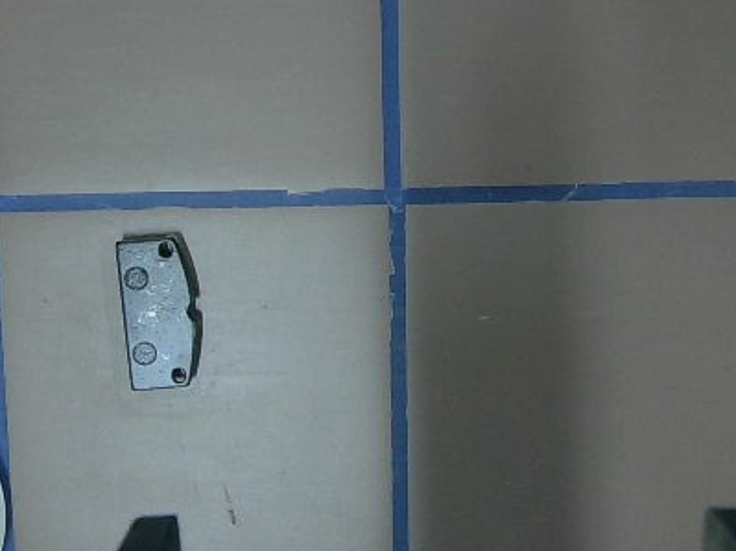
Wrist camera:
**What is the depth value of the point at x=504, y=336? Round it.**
51 cm

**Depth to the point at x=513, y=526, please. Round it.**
53 cm

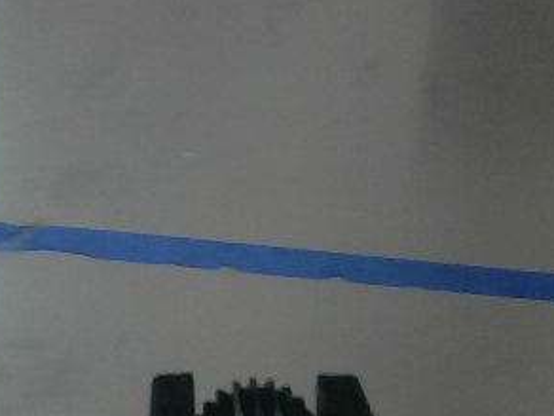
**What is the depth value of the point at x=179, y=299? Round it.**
29 cm

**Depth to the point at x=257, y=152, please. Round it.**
28 cm

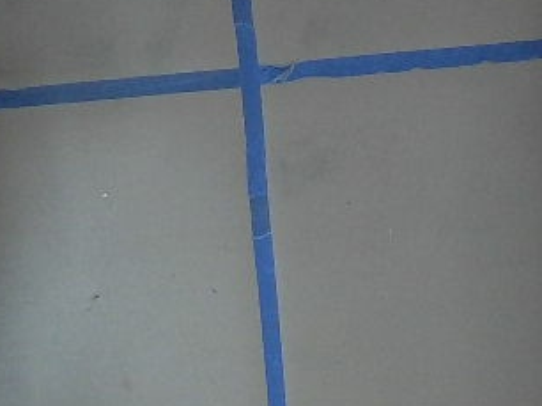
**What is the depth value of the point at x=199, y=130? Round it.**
44 cm

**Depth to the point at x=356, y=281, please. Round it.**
45 cm

